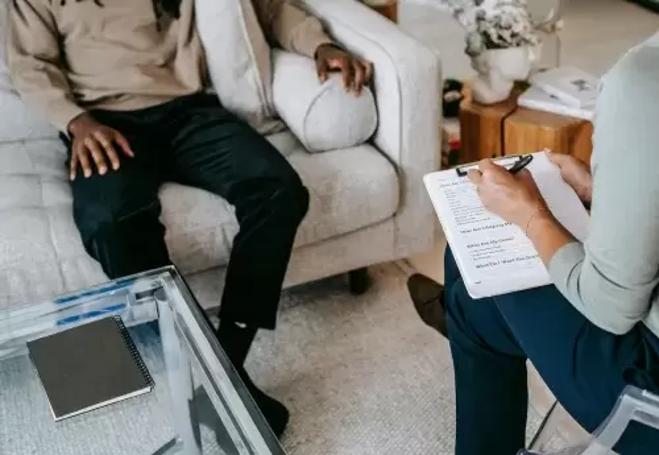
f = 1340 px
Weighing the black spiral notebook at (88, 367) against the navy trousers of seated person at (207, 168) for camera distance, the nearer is the black spiral notebook.
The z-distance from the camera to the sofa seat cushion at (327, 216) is 10.3 feet.
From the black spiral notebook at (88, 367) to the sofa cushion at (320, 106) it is 3.1 feet.
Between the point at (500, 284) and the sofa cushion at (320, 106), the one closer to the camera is the point at (500, 284).
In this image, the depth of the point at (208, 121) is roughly 10.5 feet.
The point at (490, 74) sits 11.6 feet from the camera.
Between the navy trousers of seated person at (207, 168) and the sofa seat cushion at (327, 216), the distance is 1.0 feet.
